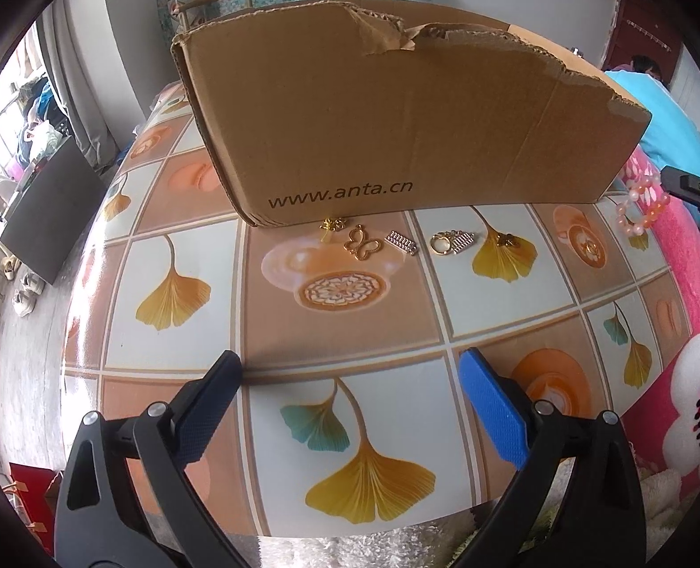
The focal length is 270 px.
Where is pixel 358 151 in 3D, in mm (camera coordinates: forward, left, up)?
(115, -4, 61)

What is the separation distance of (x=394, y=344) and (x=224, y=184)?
0.116m

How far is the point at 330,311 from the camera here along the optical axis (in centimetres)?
13.4

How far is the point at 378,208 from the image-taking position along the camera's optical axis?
0.156 metres

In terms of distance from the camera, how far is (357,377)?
0.118 m

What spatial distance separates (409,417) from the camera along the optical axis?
109 mm

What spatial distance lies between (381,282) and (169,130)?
0.312 m

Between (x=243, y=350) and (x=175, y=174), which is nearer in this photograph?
(x=243, y=350)

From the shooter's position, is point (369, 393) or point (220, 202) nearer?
point (369, 393)

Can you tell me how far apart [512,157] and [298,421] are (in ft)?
0.582

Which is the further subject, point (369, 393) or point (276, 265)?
point (276, 265)

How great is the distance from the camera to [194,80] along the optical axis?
0.069 metres

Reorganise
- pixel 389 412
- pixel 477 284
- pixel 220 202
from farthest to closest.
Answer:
pixel 220 202
pixel 477 284
pixel 389 412

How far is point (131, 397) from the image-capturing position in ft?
0.349

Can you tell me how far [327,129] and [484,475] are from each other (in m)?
0.172

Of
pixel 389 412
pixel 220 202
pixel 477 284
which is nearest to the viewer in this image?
pixel 389 412

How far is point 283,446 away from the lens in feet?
0.336

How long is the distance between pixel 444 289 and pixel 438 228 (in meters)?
0.041

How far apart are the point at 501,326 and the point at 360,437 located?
9.1 cm

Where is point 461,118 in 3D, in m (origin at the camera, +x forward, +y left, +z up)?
(0.098, -0.050, 0.074)

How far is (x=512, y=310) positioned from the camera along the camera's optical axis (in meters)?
0.132

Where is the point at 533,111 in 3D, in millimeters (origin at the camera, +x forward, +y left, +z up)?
(93, -92, 86)

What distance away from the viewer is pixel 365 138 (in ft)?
0.355
